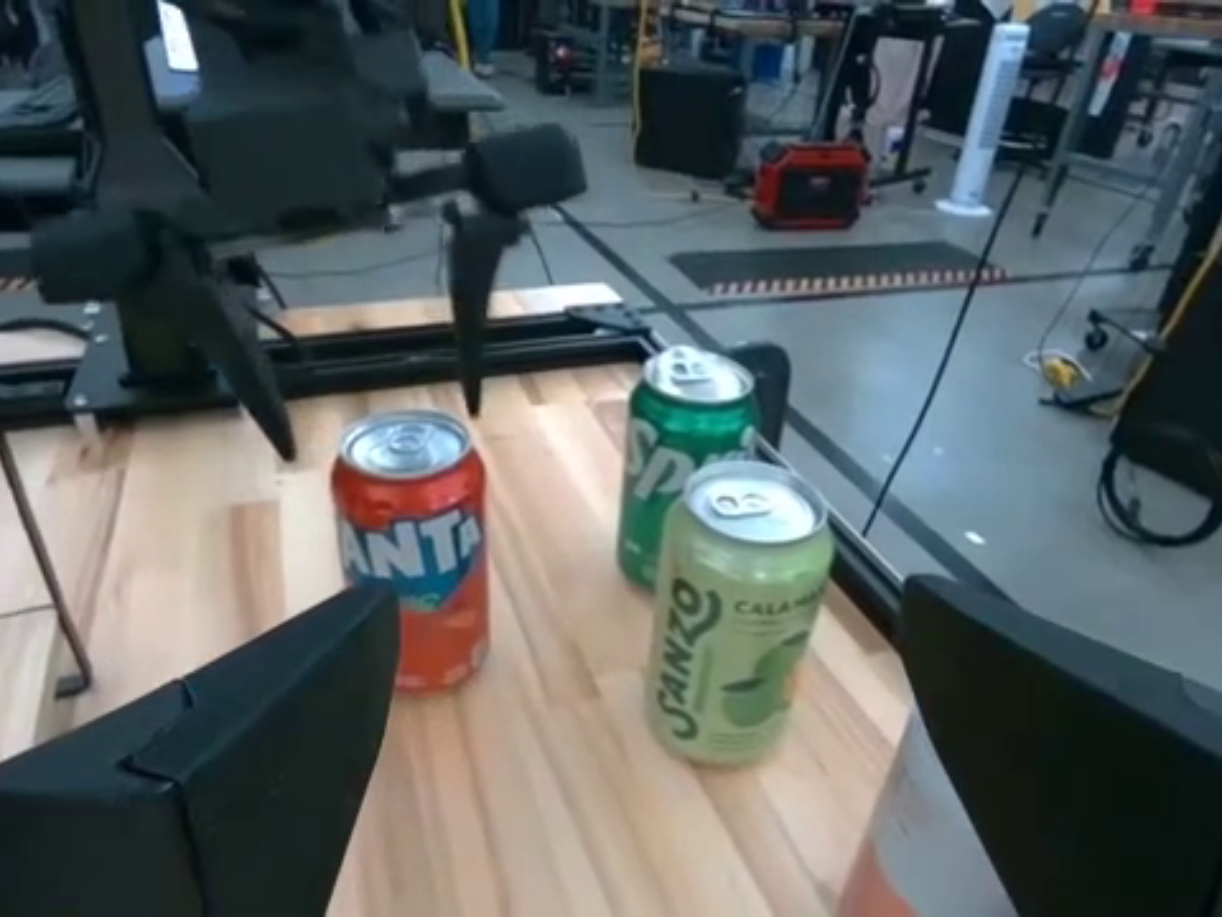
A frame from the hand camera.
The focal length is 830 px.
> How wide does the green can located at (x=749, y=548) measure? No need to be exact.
6 cm
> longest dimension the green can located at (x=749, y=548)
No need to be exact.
13 cm
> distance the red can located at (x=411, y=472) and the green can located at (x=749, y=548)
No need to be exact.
13 cm
